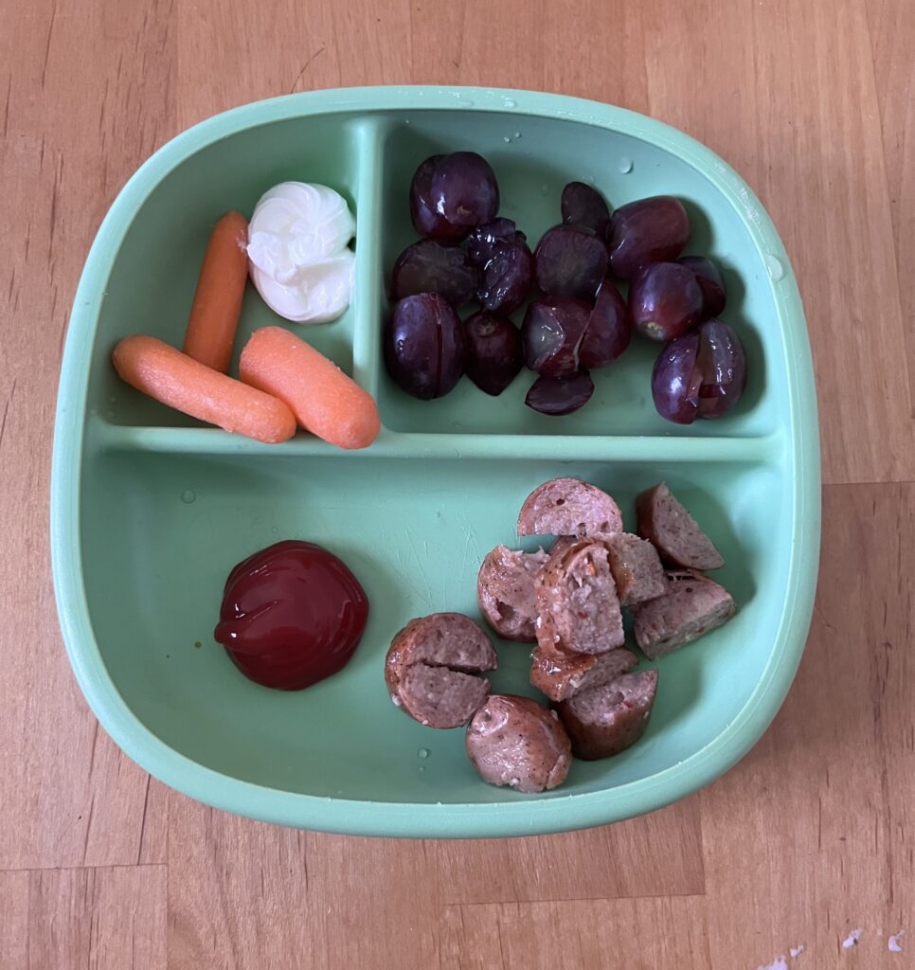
1. Find the true width of the sausage slice near (439, 670).
(a) 9.6 cm (b) 5.2 cm (c) 2.8 cm (d) 17.9 cm
c
2. What's the minimum gripper opening that fits around the purple grape near (700, 373)?
2.2 cm.
3. Could a parallel gripper set to 40 cm close around the green divided plate near (412, 477)?
(a) No (b) Yes
b
4. distance from camera to the sausage slice near (439, 670)?
(a) 118.6 cm (b) 30.2 cm (c) 59.8 cm (d) 235.2 cm
b
